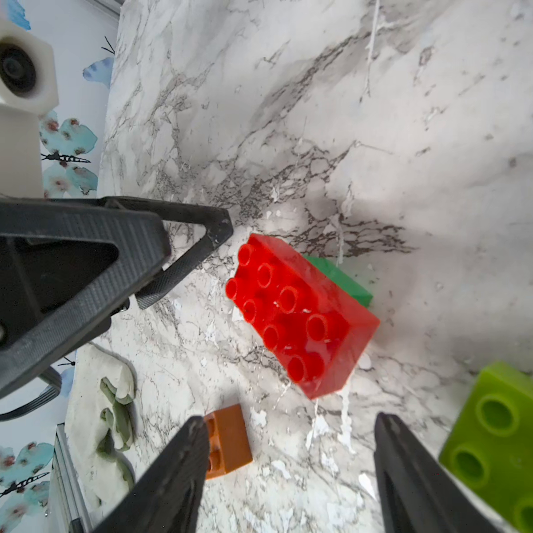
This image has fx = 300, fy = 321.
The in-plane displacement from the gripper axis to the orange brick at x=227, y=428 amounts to 3.5 centimeters to the left and 7.4 centimeters down.
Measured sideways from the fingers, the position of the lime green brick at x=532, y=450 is 6.1 centimeters to the right.
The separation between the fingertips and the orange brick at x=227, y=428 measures 9.9 centimeters.
